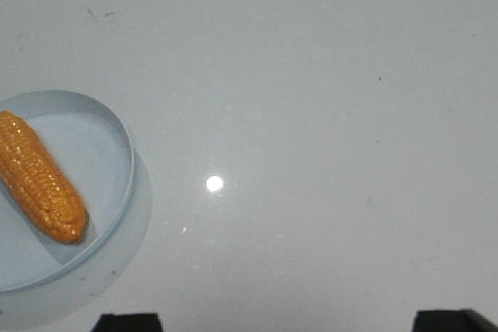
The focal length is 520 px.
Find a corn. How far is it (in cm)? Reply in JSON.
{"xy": [9, 145], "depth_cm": 40.3}
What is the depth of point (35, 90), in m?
0.49
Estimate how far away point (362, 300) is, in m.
0.36
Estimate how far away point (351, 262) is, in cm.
37.3
